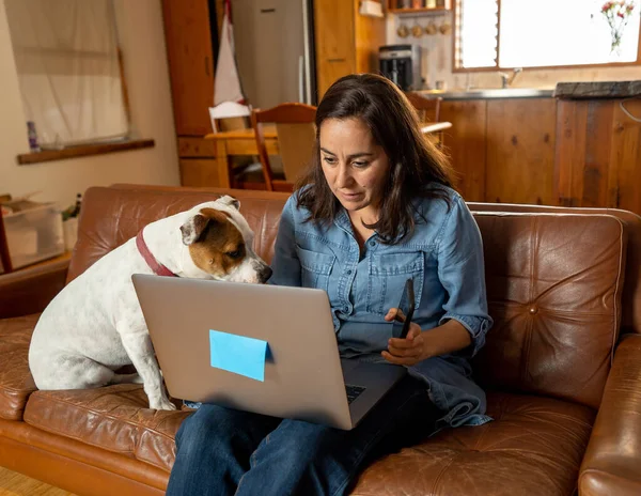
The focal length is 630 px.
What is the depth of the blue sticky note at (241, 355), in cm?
116.8
